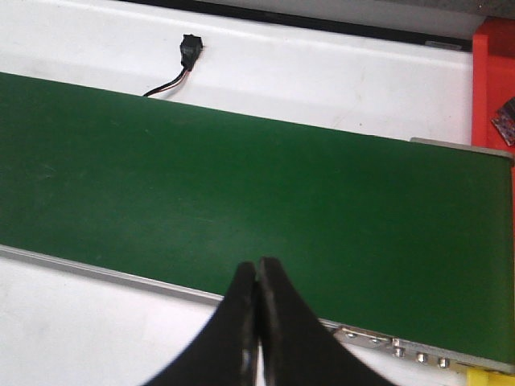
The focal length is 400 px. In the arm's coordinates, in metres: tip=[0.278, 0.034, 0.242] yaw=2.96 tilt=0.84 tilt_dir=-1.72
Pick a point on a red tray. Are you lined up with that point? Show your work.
Red tray: pixel (492, 80)
Spot straight below the gripper: (272, 348)
Error right in the image: about 0.236 m
Error up in the image: about 0.261 m
Image right, in the arm's axes = (cos(yaw), sin(yaw)) = (cos(2.96), sin(2.96)) = (-0.984, 0.181)
Image up, in the arm's axes = (-sin(yaw), cos(yaw)) = (-0.181, -0.984)
Move = error right * image right + error up * image up = 0.236 * (-0.984, 0.181) + 0.261 * (-0.181, -0.984) = (-0.279, -0.214) m
Target = tip + move = (0.278, 0.034) + (-0.279, -0.214) = (-0.001, -0.180) m
Length of the move = sqrt((-0.279)^2 + (-0.214)^2) = 0.352 m
Lined up (within 0.02 m)? 0.352 >= 0.02, so no
